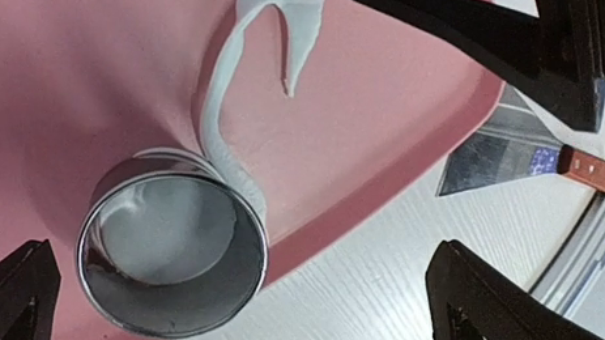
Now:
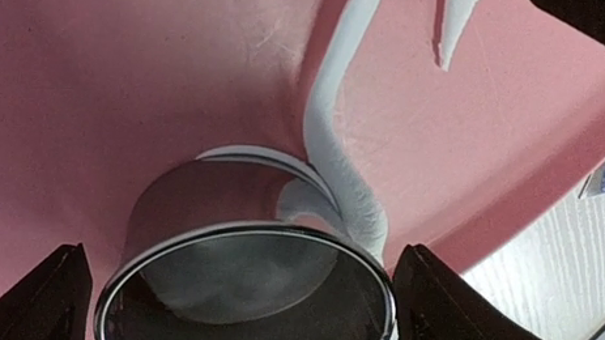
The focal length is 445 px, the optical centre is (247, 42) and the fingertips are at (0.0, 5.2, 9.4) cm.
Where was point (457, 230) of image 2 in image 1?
[323, 214]
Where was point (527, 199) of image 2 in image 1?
[376, 188]
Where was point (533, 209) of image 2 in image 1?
[385, 196]
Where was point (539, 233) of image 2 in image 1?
[406, 226]
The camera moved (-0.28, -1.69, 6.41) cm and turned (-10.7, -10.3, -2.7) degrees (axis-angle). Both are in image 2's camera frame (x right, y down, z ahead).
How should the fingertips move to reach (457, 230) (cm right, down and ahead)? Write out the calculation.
Same point in image 1: (323, 214)
Lens distortion: too large to triangulate
Depth: about 12.5 cm
Right of the camera: about 6.8 cm
Down from the camera: about 6.1 cm
Offset = (right, down, depth) - fingertips = (6.8, 6.1, 12.5) - (0.0, 5.2, 9.4) = (6.8, 0.9, 3.1) cm
Would the fingertips close on that exact spot? no
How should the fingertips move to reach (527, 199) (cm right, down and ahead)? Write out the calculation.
Same point in image 1: (376, 188)
Lens distortion: too large to triangulate
Depth: about 12.4 cm
Right of the camera: about 9.5 cm
Down from the camera: about 5.3 cm
Offset = (right, down, depth) - fingertips = (9.5, 5.3, 12.4) - (0.0, 5.2, 9.4) = (9.5, 0.1, 3.0) cm
Would the fingertips close on that exact spot? no
